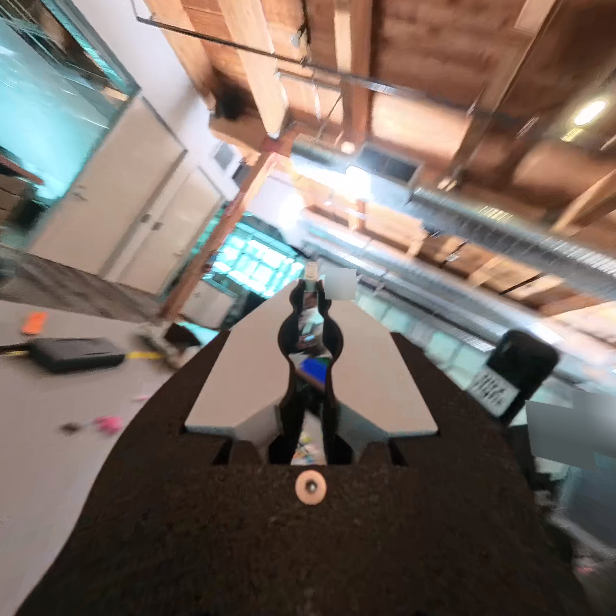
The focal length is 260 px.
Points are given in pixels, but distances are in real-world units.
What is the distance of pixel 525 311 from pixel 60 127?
6.81 m

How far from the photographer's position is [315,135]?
3.75m

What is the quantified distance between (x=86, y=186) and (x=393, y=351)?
4483 millimetres

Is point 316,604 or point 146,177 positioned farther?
point 146,177

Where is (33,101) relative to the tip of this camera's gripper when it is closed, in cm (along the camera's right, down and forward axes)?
(-272.1, -203.0, 241.2)

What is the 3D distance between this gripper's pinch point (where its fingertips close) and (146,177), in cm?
476.9

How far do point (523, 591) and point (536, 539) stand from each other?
0.040 feet

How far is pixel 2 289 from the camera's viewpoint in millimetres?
1958

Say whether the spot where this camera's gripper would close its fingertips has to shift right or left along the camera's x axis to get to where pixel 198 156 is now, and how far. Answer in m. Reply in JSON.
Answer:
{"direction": "left", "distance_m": 1.830}

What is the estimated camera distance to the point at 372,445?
0.06m

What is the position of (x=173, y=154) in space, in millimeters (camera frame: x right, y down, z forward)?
(-2081, -2373, 3987)

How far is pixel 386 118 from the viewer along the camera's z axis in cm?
296.9

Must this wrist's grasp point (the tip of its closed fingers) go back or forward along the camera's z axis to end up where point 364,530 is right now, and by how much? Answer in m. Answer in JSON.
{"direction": "back", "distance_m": 0.108}

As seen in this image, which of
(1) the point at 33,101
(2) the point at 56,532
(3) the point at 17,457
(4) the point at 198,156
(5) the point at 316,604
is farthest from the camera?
(4) the point at 198,156

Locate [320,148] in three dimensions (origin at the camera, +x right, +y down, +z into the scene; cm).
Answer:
(13.7, -181.7, 294.7)

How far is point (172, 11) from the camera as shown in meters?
3.01

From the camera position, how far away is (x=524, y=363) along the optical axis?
235 mm

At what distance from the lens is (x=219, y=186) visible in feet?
16.29

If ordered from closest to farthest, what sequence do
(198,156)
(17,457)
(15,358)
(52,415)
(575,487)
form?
(17,457) → (52,415) → (15,358) → (575,487) → (198,156)

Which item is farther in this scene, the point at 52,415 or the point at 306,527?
the point at 52,415

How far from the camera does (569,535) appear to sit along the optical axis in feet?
2.24

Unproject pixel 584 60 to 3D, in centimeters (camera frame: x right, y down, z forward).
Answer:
(189.6, -170.2, 177.5)

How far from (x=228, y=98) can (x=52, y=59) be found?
1.94 meters

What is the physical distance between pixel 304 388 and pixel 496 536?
2.01 meters

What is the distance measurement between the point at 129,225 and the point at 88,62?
6.065 ft

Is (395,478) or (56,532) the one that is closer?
(395,478)

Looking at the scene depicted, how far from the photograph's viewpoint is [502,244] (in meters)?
2.56
